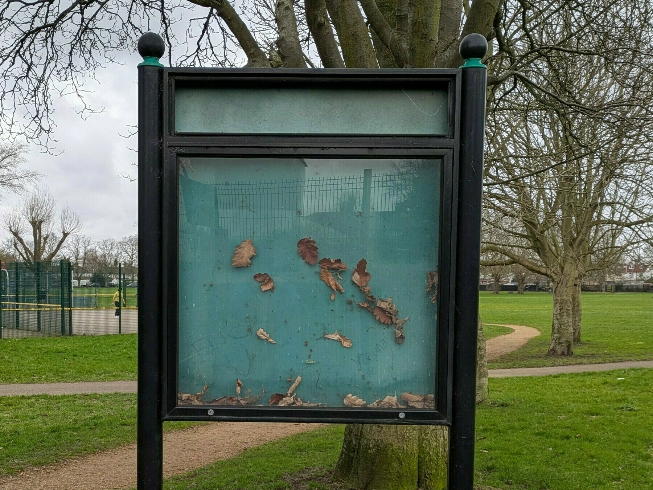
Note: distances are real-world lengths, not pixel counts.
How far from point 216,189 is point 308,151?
40 cm

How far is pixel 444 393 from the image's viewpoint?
7.10 ft

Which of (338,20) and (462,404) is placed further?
(338,20)

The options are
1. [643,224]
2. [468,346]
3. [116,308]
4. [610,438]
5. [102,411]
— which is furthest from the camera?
[116,308]

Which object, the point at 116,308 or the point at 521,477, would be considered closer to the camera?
the point at 521,477

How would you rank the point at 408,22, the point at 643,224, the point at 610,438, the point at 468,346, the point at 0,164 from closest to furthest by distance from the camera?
the point at 468,346 → the point at 408,22 → the point at 610,438 → the point at 643,224 → the point at 0,164

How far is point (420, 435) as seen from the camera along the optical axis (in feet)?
15.9

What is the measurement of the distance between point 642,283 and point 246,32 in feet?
285

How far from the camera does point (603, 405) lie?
9.30 meters

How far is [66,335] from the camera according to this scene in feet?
65.8

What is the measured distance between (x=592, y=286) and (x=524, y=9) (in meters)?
77.8

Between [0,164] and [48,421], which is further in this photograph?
[0,164]

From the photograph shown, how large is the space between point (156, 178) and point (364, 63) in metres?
3.29

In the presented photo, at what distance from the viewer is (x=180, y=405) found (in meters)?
2.21

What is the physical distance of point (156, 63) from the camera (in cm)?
221

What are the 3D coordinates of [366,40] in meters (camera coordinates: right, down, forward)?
(0.35, -1.79, 4.98)

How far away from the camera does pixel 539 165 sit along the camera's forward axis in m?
9.05

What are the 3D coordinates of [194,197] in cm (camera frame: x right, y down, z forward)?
(-52, -19, 225)

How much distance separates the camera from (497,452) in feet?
21.0

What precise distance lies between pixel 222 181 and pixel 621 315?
36.3m

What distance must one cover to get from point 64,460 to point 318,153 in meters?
5.88

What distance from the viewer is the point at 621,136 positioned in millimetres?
6941

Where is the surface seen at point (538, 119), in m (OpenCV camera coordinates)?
(3.07, -1.81, 8.26)
